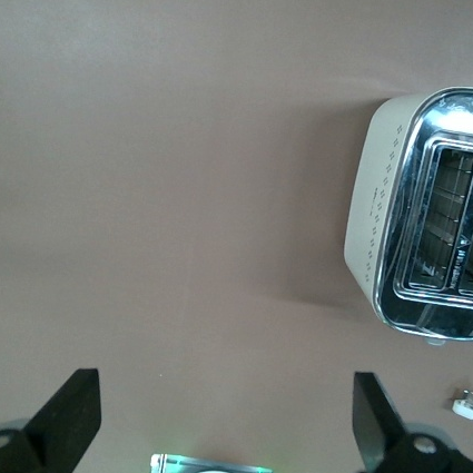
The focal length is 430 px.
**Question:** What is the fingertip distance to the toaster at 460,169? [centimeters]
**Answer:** ~35.1 cm.

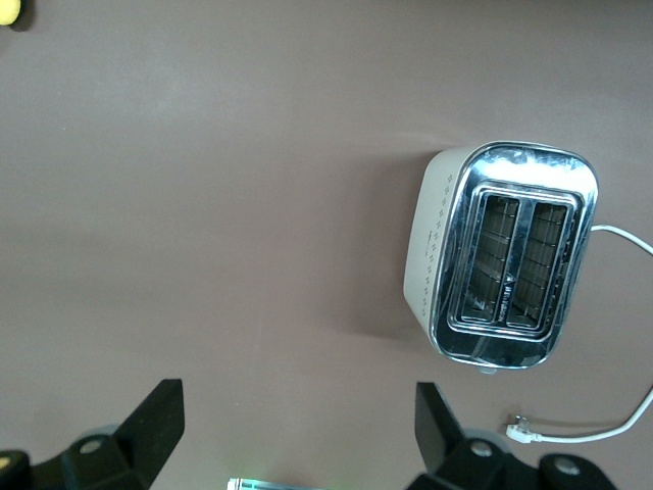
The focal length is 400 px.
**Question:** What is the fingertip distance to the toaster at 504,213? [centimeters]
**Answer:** ~35.6 cm.

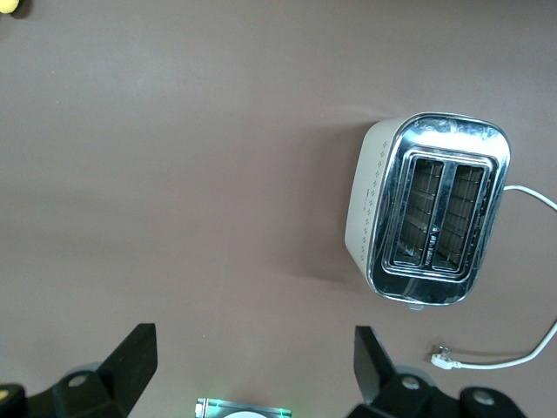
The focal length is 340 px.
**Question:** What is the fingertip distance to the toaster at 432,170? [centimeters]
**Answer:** ~35.7 cm.

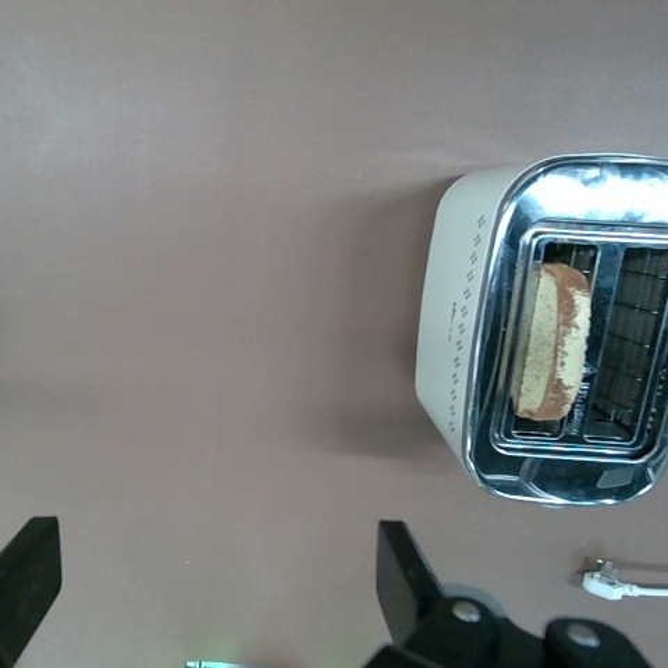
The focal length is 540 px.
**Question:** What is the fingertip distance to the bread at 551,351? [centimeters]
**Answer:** ~27.9 cm.

